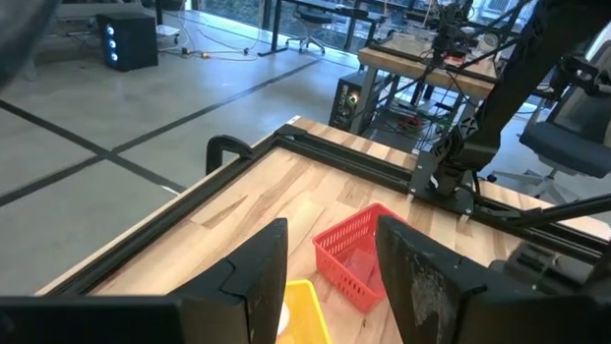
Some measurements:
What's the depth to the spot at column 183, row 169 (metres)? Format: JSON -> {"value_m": 2.04}
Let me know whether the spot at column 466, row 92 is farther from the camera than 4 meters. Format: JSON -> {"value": false}
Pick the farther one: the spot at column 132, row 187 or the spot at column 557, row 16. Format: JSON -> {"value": "spot at column 132, row 187"}
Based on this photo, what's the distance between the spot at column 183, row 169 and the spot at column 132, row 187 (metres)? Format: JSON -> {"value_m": 0.32}
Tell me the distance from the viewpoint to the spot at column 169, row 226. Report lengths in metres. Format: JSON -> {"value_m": 0.47}
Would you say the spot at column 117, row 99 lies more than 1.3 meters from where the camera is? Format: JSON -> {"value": true}
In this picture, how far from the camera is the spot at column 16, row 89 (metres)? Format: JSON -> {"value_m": 2.56}
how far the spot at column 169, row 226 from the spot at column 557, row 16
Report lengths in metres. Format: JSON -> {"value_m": 0.57}
